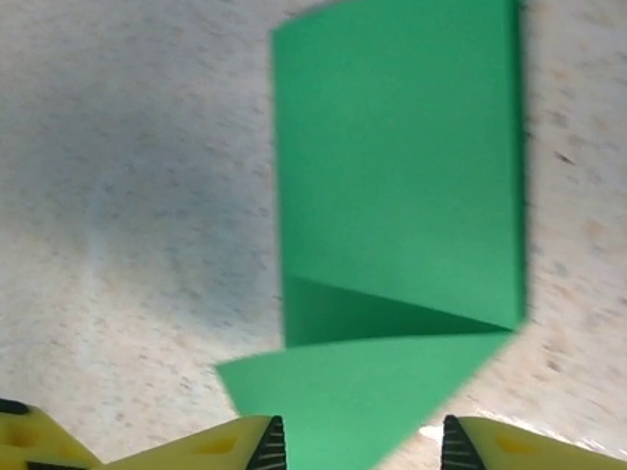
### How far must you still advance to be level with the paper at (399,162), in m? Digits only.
0.104

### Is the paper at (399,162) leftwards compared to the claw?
No

